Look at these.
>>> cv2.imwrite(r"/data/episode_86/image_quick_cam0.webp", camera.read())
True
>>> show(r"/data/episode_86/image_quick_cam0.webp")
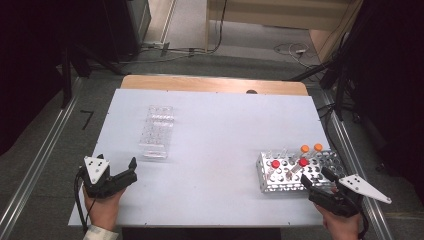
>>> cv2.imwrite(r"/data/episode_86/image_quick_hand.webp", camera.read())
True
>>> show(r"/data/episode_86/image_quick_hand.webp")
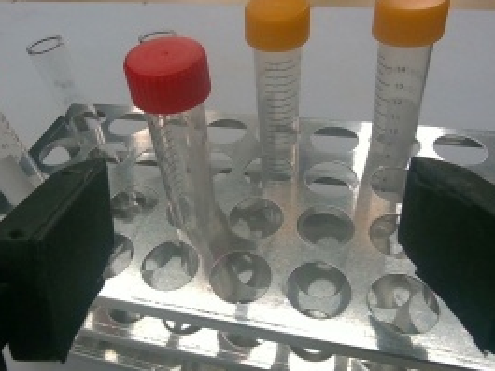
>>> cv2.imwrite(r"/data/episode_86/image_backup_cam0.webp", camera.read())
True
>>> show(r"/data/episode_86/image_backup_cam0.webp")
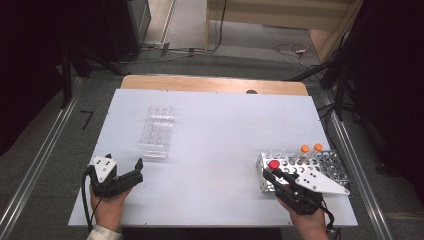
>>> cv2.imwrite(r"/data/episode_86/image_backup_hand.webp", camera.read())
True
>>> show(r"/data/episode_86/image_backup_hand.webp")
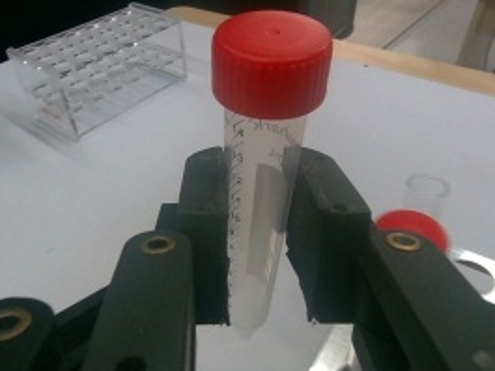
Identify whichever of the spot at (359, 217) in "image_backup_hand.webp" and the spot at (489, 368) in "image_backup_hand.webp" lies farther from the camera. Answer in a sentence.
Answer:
The spot at (359, 217) in "image_backup_hand.webp" is more distant.
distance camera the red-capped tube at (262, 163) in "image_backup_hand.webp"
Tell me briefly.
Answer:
About 0.08 m.
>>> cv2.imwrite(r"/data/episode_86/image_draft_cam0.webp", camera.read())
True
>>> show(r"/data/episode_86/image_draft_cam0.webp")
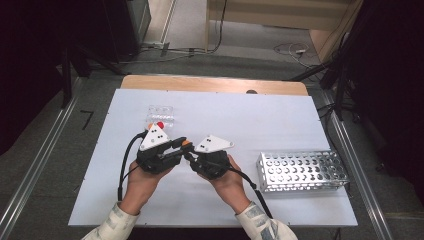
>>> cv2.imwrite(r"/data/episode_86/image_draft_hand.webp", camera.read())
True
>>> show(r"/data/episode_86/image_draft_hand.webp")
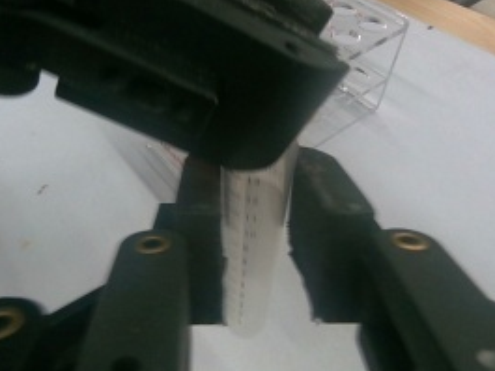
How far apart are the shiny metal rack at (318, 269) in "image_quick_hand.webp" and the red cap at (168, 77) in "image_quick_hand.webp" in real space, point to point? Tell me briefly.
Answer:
Looks like 0.07 m.
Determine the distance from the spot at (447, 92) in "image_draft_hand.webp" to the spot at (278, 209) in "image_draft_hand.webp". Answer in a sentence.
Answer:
My estimate is 0.29 m.
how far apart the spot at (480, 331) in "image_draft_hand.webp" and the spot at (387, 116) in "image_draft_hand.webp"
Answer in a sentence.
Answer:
I get 0.27 m.
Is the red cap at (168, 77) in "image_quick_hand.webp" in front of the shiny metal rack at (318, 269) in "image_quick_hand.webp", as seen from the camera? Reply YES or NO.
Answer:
YES
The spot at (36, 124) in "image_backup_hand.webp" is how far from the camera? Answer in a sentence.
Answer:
It's roughly 0.40 m from the lens.
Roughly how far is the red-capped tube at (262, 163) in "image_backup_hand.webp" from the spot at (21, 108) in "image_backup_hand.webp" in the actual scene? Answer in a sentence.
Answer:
It comes to 0.44 m.
